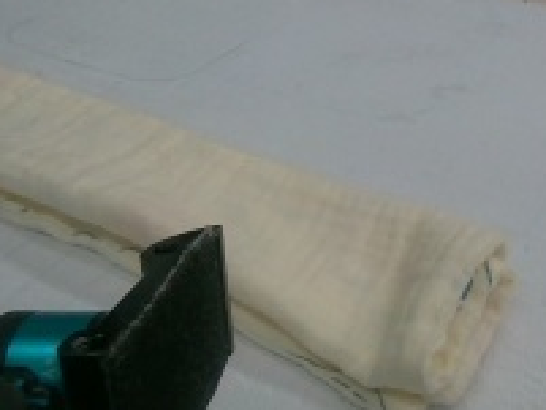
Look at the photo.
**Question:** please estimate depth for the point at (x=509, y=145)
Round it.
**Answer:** 28 cm

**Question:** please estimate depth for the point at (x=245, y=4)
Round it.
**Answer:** 43 cm

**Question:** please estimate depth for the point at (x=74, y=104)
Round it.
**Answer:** 30 cm

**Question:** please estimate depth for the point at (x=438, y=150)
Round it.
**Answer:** 28 cm

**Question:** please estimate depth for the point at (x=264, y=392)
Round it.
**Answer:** 18 cm

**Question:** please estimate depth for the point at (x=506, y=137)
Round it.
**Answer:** 28 cm

